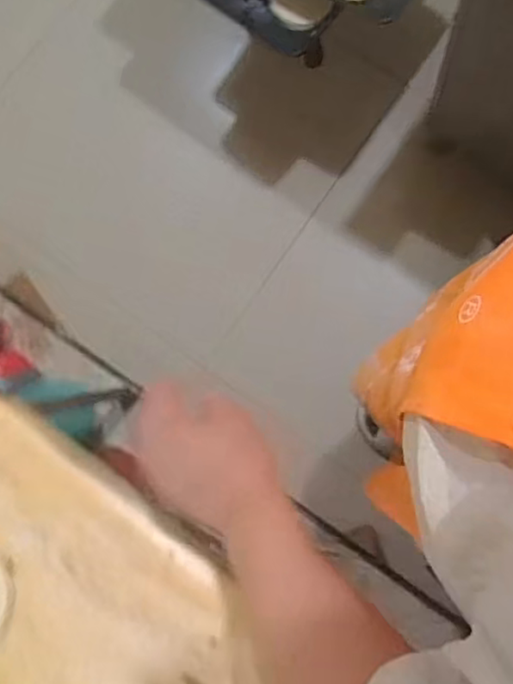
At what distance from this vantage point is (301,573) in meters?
0.440

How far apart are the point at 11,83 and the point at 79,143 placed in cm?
19.6

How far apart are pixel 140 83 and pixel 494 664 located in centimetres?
149.3

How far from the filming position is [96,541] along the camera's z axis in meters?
0.625

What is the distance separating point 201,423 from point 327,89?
1.164 m

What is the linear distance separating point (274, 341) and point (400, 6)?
81.6 cm

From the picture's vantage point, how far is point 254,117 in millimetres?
1489

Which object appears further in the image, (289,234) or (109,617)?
(289,234)

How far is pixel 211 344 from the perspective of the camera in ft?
4.966

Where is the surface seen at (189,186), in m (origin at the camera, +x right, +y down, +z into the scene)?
(-0.152, -0.378, 1.488)

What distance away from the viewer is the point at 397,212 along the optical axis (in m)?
1.456

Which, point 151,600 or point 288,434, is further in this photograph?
point 288,434

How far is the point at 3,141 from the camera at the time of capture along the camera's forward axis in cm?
151.9

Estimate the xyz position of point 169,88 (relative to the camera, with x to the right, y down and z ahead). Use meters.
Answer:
(-0.208, -0.623, 1.488)

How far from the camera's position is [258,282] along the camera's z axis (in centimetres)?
151.5

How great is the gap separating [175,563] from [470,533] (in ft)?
1.310

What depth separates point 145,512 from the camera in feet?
2.057

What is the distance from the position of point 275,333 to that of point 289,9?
0.760 m

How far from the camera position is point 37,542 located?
63.5 centimetres

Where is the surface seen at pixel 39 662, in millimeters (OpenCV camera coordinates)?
(-172, 257, 629)

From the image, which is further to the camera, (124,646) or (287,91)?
(287,91)
